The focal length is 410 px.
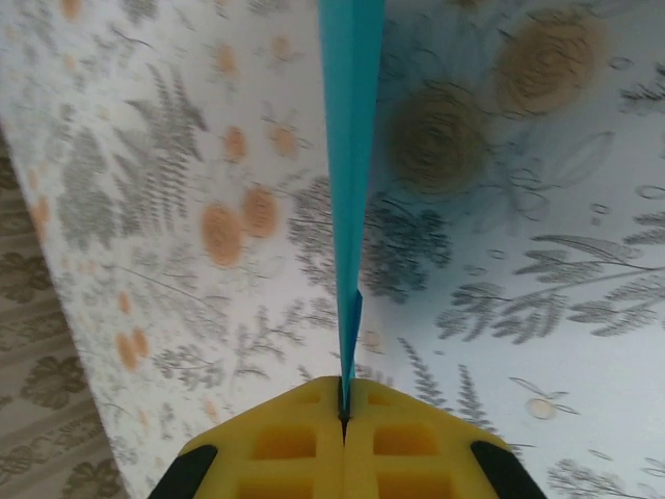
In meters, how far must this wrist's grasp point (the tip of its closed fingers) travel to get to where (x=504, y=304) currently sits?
0.080

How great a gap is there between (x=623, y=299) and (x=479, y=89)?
0.081 metres

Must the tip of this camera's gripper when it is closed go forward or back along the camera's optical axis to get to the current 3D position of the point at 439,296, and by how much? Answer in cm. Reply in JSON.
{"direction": "forward", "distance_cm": 6.8}

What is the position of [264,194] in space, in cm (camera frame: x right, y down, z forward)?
(-3.8, -2.9, 21.4)

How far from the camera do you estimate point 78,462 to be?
19.75 inches

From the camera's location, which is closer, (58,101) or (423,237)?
(423,237)

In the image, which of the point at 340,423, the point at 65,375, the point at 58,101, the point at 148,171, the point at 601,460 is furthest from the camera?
the point at 65,375

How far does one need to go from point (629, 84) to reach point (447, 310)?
3.67 inches

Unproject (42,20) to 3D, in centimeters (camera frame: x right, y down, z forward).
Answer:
(-25.5, -19.9, 34.8)

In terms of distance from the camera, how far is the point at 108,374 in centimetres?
42.9

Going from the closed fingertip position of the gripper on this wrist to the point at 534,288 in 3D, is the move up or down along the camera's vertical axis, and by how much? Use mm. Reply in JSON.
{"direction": "up", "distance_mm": 21}

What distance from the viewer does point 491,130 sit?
136 millimetres

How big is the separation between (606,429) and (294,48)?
0.628 ft

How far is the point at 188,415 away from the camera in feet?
1.072

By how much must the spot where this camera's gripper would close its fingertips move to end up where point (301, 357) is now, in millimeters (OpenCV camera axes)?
(-21, 24, 129)

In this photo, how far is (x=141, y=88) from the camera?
0.269m

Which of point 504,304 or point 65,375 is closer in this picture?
point 504,304

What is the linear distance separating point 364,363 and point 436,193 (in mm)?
89

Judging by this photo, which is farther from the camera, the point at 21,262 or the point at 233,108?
the point at 21,262

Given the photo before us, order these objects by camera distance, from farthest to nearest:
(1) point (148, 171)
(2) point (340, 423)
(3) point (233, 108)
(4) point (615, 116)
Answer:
(1) point (148, 171) → (3) point (233, 108) → (4) point (615, 116) → (2) point (340, 423)

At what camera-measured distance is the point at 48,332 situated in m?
0.519

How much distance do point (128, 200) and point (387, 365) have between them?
0.245 m

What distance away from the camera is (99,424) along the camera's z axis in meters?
0.527

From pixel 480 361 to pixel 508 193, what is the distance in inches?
2.56

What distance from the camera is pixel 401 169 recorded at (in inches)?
6.30

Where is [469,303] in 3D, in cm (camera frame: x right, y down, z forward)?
(5.1, 2.0, 15.4)

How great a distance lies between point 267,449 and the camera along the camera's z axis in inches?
2.80
